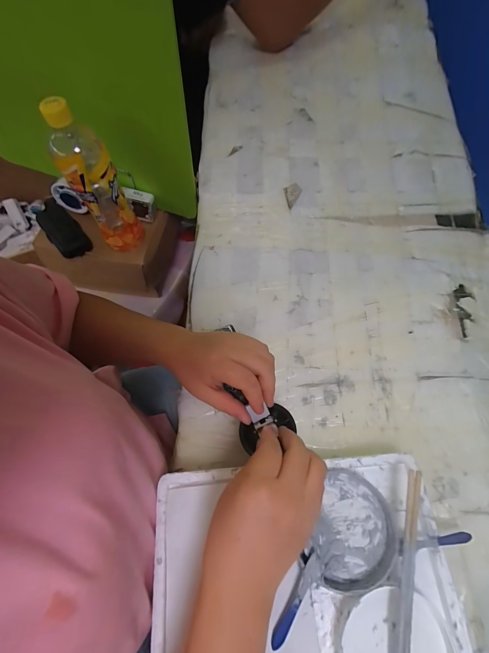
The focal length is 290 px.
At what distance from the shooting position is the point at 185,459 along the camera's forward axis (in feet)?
1.145

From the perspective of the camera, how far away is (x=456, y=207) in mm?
463

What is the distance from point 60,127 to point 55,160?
0.041 m

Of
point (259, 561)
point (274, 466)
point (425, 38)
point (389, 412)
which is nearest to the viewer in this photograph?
point (259, 561)

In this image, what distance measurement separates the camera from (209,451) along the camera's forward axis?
0.349 m

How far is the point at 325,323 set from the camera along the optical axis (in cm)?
40.4

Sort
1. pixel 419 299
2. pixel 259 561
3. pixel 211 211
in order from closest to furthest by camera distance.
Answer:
1. pixel 259 561
2. pixel 419 299
3. pixel 211 211

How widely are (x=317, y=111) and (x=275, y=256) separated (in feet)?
1.026

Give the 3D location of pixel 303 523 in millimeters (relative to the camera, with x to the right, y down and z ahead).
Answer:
(44, 147, 221)

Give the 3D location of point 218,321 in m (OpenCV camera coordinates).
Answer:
(-0.036, -0.007, 0.407)

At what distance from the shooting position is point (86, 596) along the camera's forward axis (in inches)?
6.96

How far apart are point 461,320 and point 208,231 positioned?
1.256ft

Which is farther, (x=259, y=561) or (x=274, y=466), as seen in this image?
(x=274, y=466)

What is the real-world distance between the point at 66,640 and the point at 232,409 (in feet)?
0.614

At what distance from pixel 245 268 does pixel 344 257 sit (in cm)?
14.8

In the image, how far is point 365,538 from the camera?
291mm

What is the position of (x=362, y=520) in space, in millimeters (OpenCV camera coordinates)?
(119, 195, 297)

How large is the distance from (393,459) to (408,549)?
77 mm

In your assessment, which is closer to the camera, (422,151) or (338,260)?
(338,260)

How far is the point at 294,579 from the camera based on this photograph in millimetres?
276

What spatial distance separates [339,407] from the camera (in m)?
0.366

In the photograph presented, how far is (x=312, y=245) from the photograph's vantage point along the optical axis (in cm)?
44.4
